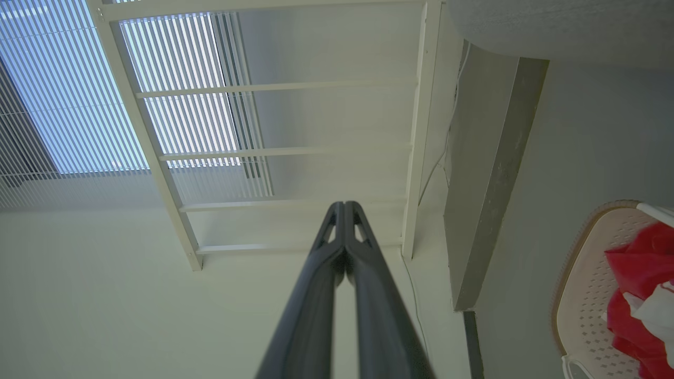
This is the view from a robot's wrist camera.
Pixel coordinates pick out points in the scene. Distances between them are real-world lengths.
Find the distance between pixel <587, 75> and pixel <55, 177>. Roughly is fine.

approximately 1935 mm

Is pixel <55, 177> less than 900 mm out from the lens?

nope

which of pixel <507, 97> and pixel <263, 190> does the camera see from farther away

pixel <263, 190>

pixel <114, 330> further than 650 mm from cam

yep

Which one is closer to the lens, pixel <587, 75> or pixel <273, 246>, in this image?

pixel <587, 75>

